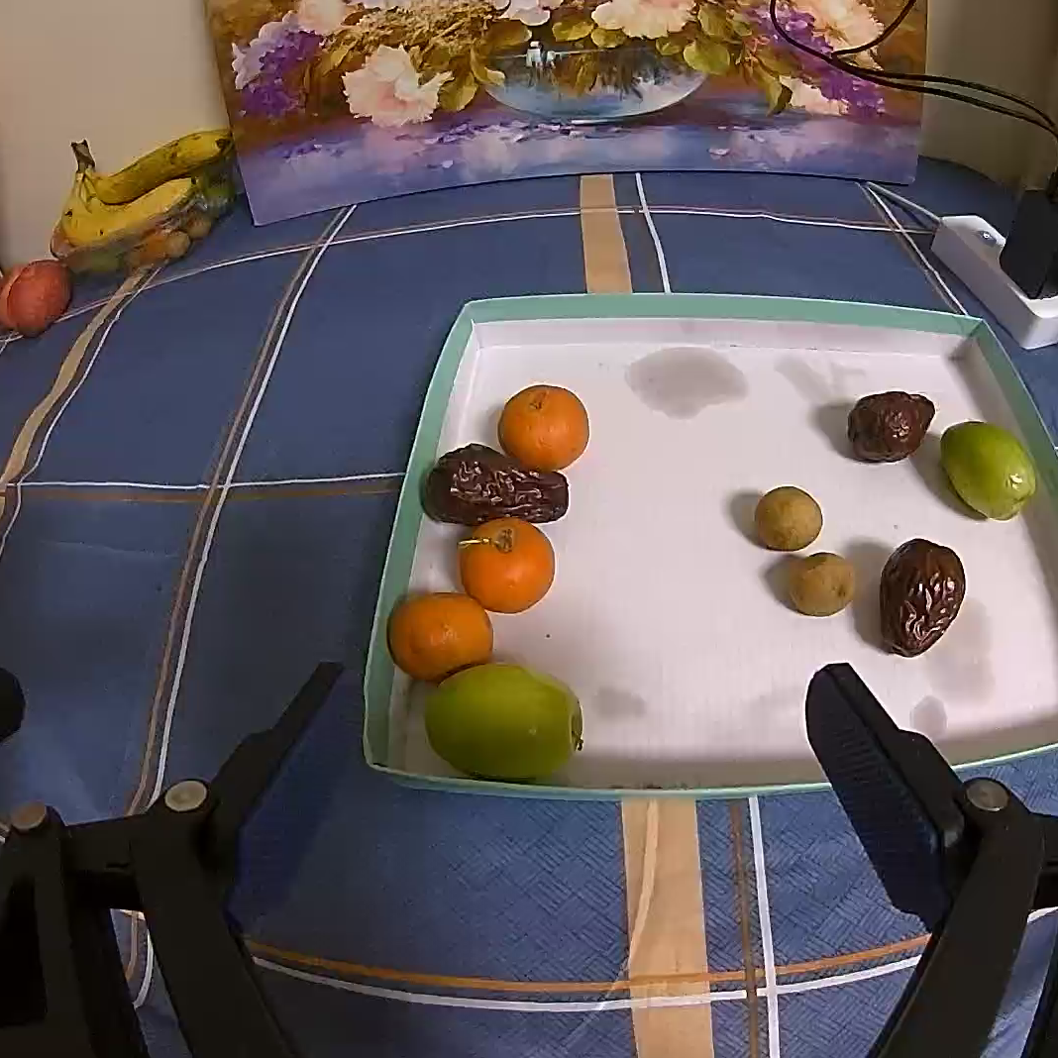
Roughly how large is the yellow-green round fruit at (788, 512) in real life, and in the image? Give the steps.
Actual size ≈ 2.5 cm
Edge pixels: (788, 486), (788, 551)
Apparent size = 551 − 486 = 65 px
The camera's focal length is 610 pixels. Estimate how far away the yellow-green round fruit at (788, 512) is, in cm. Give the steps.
Depth = focal length × actual size / apparent size = 610 × 2.5 / 65 = 23.5 cm
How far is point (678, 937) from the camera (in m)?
0.158
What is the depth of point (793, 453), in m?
0.264
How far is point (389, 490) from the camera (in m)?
0.268
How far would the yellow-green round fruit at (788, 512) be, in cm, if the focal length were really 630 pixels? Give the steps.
Depth = focal length × actual size / apparent size = 630 × 2.5 / 65 = 24.2 cm
